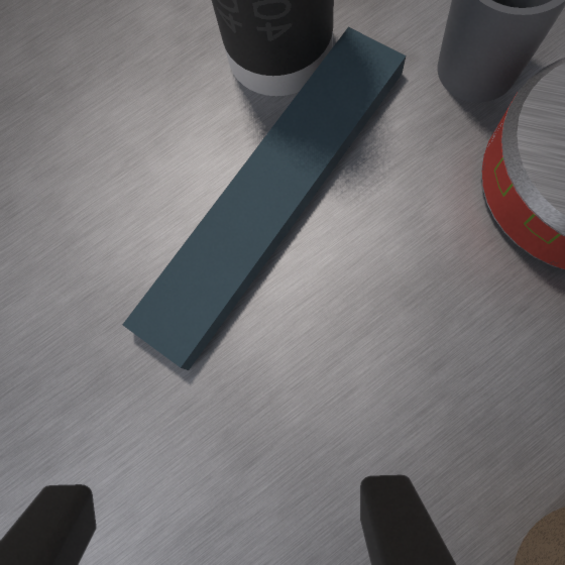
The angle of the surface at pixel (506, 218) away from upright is 0°.
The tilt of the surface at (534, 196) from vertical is 46°.
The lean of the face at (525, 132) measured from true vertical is 90°.
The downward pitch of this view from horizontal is 74°.
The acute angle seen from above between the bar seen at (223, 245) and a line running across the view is 55°.
